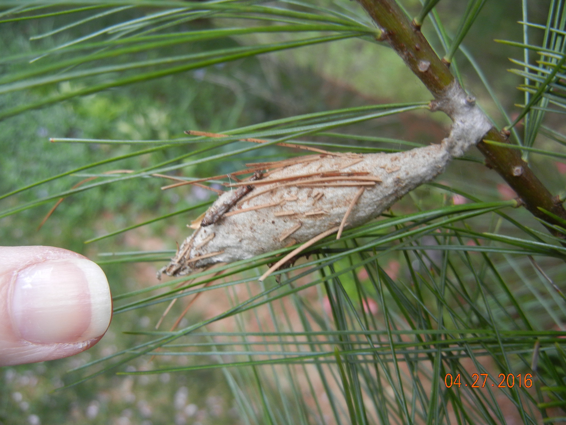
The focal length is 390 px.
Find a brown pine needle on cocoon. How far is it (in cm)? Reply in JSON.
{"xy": [297, 251], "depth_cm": 6.4}
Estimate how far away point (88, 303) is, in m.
0.088
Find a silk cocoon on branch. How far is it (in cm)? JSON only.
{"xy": [322, 194], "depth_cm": 6.4}
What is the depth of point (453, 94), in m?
0.062
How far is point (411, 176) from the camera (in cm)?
6.3
